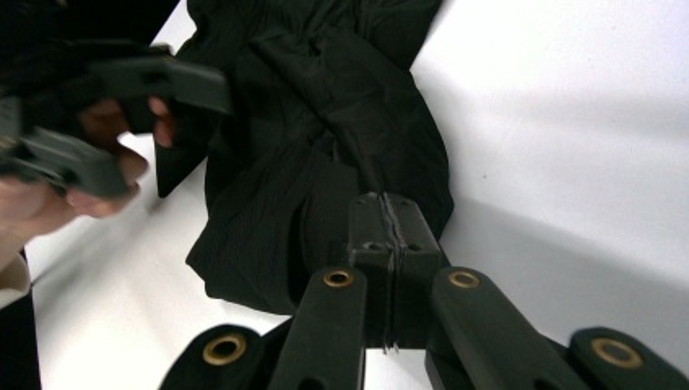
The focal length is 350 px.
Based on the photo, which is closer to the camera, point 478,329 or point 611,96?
point 478,329

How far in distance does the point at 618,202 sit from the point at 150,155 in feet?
1.234

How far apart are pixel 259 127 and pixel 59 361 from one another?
0.801 feet

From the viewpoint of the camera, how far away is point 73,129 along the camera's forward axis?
0.198m

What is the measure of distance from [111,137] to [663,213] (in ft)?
0.917

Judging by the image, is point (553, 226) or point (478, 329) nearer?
point (478, 329)

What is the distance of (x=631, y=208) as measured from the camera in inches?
4.15

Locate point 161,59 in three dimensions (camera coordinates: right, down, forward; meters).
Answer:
(-0.103, -0.077, 0.199)

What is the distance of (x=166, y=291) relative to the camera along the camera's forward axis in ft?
0.756

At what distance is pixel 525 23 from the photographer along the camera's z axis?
158mm

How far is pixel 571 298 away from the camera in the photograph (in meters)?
0.104

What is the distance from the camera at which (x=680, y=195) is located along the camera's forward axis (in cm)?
10.0

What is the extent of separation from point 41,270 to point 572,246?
0.502 m

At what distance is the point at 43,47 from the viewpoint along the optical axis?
180mm

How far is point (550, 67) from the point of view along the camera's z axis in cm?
14.1

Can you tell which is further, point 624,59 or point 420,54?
point 420,54

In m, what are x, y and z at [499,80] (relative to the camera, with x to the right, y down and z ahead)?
(0.068, -0.050, 0.153)
